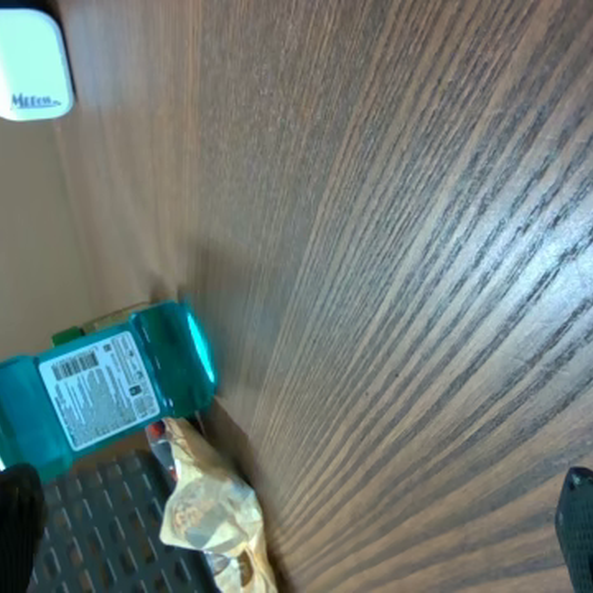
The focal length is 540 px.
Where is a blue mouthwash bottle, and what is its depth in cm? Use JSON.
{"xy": [60, 401], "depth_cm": 31.2}
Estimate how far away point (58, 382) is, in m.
0.31
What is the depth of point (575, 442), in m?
0.11
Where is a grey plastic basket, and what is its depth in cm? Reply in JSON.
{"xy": [102, 554], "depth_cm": 56.1}
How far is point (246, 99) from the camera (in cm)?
17.7
